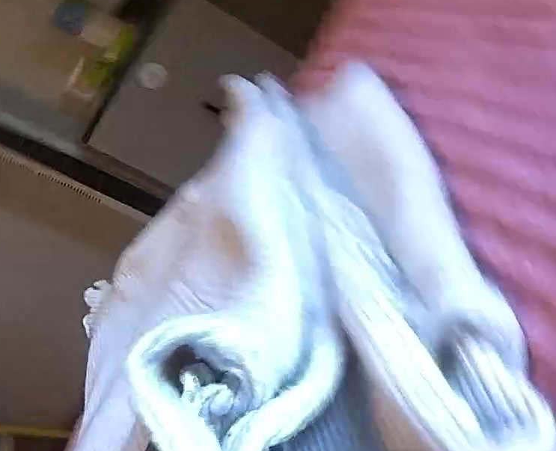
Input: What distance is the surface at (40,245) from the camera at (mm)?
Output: 1647
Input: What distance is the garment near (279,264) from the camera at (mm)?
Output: 157
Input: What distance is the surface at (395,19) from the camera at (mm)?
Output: 243
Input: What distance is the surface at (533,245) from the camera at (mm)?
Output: 137
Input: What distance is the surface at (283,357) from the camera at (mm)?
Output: 137
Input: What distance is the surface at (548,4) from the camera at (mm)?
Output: 165
